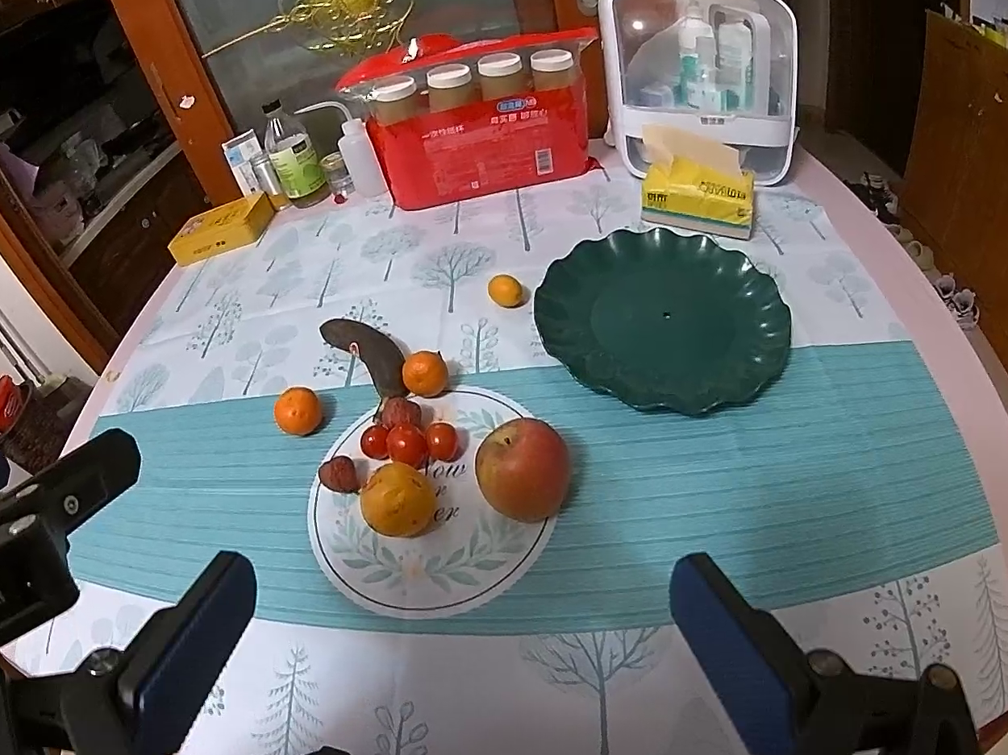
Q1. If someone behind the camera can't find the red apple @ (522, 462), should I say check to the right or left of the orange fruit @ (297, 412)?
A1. Right.

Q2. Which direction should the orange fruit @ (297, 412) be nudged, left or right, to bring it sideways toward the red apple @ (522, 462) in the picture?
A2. Right.

